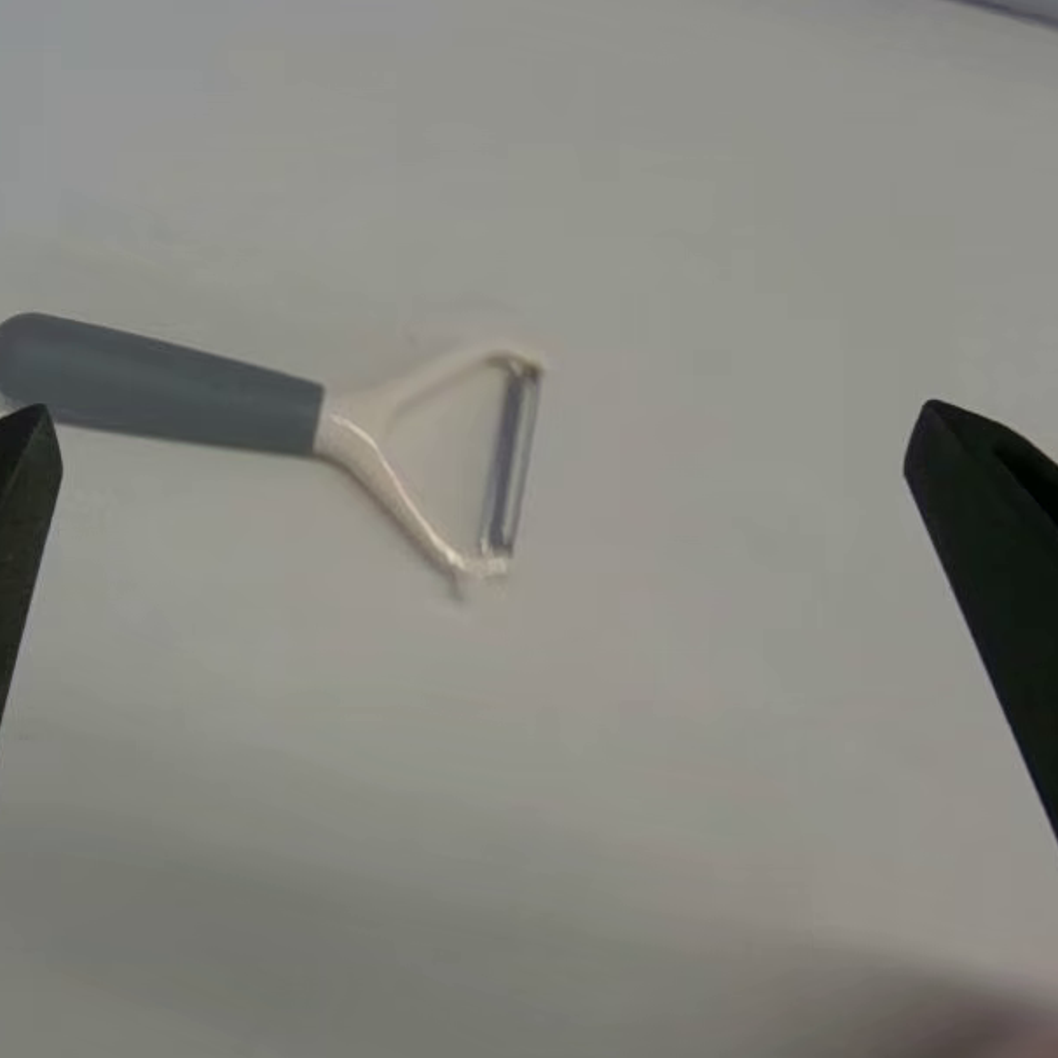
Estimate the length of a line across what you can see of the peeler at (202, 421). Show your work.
Actual size ≈ 13.8 cm
Edge pixels: (5, 393), (526, 469)
Apparent size = √((526 − 5)² + (469 − 393)²) = 527 px
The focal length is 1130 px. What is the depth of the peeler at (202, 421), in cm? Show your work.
Distance from the camera = focal length × actual size / apparent size = 1130 × 13.8 / 527 = 29.6 cm
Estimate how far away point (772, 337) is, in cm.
32.6
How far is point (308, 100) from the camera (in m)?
0.328
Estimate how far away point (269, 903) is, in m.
0.279
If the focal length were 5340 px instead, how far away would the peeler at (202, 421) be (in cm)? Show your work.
Distance from the camera = focal length × actual size / apparent size = 5340 × 13.8 / 527 = 139.8 cm
